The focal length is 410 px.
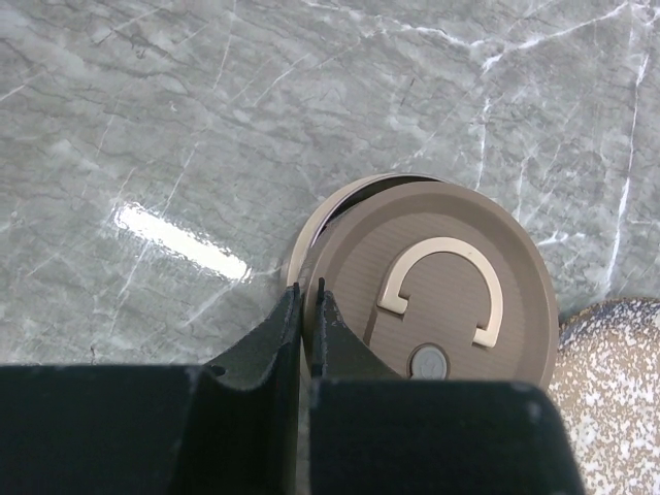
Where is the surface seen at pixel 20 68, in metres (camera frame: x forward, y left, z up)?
(0.198, 0.153, 0.090)

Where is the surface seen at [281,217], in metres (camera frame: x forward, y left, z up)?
(0.226, 0.026, 0.019)

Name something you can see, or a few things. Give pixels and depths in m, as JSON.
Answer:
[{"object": "brown lid", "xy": [433, 278], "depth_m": 0.164}]

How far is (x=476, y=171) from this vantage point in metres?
0.265

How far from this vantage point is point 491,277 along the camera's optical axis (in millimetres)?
172

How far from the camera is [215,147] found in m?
0.220

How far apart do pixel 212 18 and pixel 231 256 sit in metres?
0.137

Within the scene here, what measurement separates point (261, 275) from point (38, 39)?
0.164 metres

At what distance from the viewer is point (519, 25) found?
0.290 metres

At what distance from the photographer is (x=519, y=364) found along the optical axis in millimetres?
175

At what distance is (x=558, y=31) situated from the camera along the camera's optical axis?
30.0 centimetres

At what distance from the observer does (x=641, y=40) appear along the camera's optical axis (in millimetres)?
323

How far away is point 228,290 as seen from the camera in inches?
8.41

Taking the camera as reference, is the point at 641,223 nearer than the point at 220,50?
No

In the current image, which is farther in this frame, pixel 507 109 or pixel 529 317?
pixel 507 109

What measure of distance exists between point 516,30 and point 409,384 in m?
0.334

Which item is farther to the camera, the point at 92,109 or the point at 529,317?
the point at 92,109

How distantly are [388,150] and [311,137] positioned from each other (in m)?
0.048
